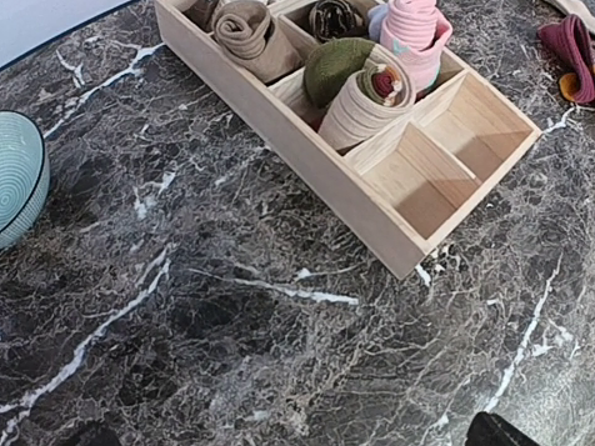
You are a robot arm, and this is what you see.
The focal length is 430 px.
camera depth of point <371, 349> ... 0.274 meters
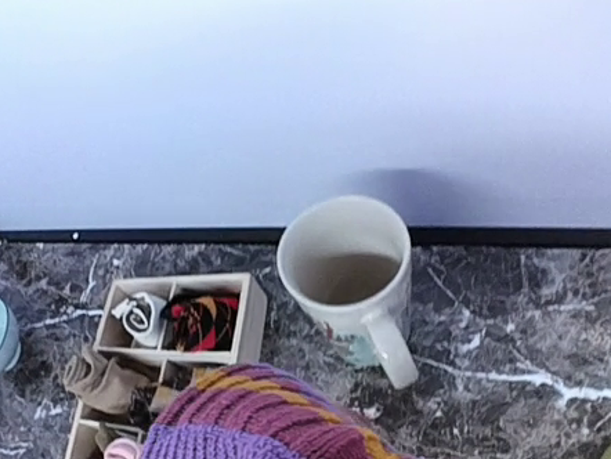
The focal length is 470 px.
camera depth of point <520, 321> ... 0.395 meters
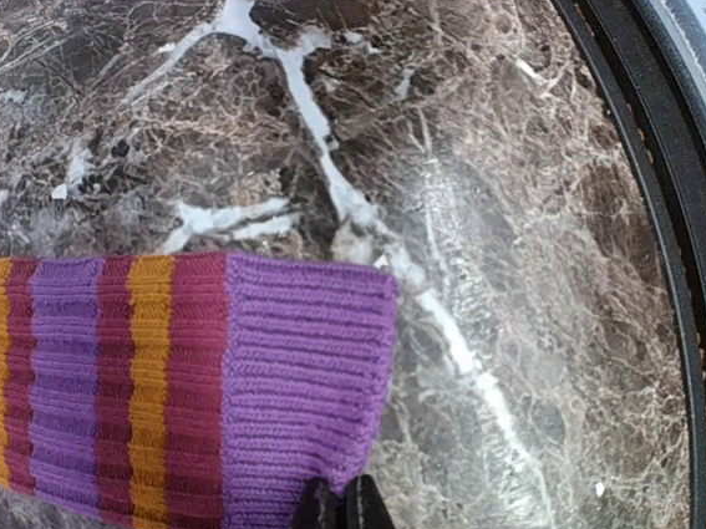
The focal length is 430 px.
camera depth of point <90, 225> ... 0.104 meters
